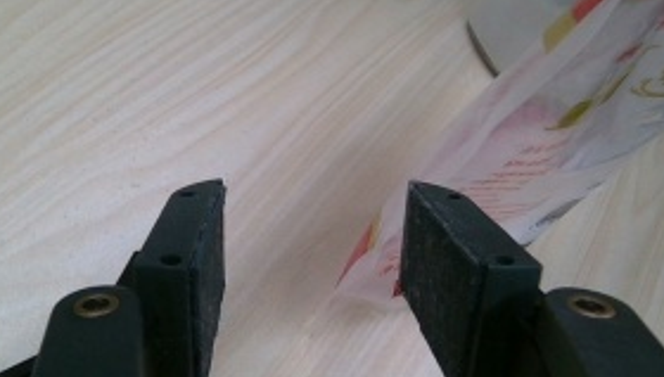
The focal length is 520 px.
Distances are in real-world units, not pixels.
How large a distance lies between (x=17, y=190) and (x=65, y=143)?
28 mm

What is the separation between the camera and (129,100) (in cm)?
22.8

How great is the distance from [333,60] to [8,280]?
0.19 meters

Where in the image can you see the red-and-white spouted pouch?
(598, 93)

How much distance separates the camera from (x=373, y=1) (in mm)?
327

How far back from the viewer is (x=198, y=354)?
0.08 meters

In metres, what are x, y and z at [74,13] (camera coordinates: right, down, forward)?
(-0.127, -0.086, 0.248)

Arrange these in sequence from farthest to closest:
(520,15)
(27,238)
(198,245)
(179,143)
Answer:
(520,15), (179,143), (27,238), (198,245)

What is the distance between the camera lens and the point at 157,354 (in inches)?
3.05

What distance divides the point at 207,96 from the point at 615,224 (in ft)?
0.72

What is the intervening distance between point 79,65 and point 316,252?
0.456 ft

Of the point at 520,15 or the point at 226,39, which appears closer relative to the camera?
the point at 226,39

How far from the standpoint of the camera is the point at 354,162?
0.818ft

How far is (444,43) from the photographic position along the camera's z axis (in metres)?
0.32

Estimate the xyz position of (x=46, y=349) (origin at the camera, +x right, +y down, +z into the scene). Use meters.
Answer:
(-0.035, 0.020, 0.059)

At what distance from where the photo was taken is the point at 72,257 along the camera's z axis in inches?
7.10

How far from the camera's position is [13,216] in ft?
0.59

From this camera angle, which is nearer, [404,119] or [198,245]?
[198,245]
